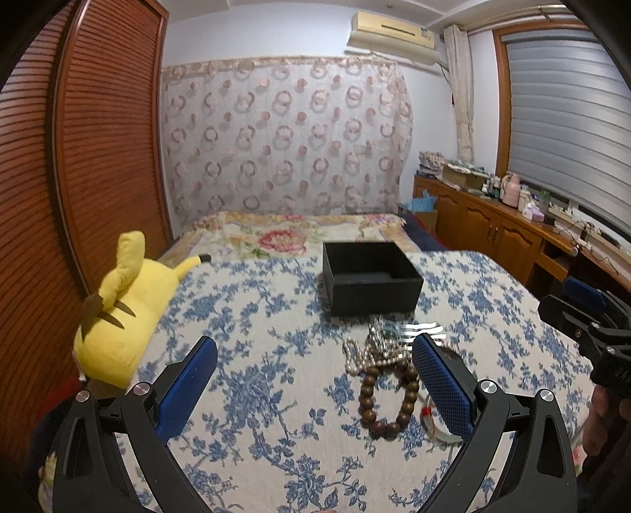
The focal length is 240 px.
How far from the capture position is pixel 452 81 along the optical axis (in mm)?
1516

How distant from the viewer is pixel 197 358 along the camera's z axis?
0.288ft

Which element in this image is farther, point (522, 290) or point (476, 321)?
point (522, 290)

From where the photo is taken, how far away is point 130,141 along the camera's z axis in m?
0.722

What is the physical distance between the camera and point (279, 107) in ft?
5.708

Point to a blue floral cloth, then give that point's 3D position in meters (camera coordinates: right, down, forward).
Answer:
(256, 374), at (-0.064, 0.116, 0.242)

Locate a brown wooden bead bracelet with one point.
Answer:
(389, 400)

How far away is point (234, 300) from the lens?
35.7 centimetres

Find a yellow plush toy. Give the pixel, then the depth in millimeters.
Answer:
(122, 315), 419 millimeters

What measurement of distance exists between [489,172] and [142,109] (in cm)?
250.3

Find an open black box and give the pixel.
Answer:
(370,280)

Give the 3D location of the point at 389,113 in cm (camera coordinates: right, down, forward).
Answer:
(68.4, -142.8, 183.8)

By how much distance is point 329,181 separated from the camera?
2.126 m

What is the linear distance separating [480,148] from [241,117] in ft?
7.036

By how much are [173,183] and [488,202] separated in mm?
2604

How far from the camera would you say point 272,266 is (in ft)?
1.456

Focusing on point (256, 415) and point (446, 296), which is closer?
point (256, 415)

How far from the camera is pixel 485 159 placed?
1606 mm

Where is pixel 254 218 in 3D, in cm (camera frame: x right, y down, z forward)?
(-38.2, -31.6, 146.4)

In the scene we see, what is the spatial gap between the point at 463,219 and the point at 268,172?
166.9 centimetres

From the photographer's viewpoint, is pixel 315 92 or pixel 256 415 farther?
pixel 315 92
